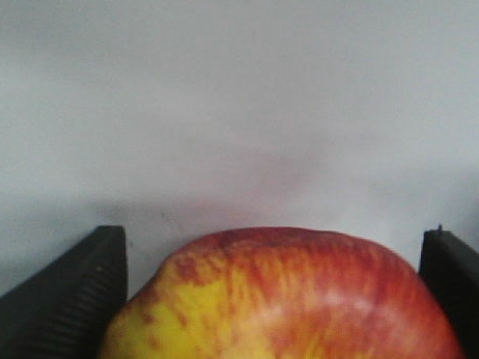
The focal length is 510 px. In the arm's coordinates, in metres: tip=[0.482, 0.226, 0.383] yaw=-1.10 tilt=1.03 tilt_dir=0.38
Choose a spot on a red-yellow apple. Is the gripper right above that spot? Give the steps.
Red-yellow apple: at (284, 324)
Where the gripper would land: (276, 268)
Gap right in the picture ≈ -0.003 m
Gap up in the picture ≈ -0.022 m
Picture right, in the arm's axes = (cos(yaw), sin(yaw)) = (cos(-1.10), sin(-1.10)) = (0.454, -0.891)
Picture up, in the arm's axes = (-sin(yaw), cos(yaw)) = (0.891, 0.454)
Move = gap right * picture right + gap up * picture up = -0.003 * (0.454, -0.891) + (-0.022) * (0.891, 0.454) = (-0.021, -0.007) m
Target = tip + move = (0.482, 0.226) + (-0.021, -0.007) = (0.461, 0.219) m
Distance to move = sqrt((-0.021)^2 + (-0.007)^2) = 0.022 m
Lined up (within 0.02 m)? 0.022 >= 0.02, so no
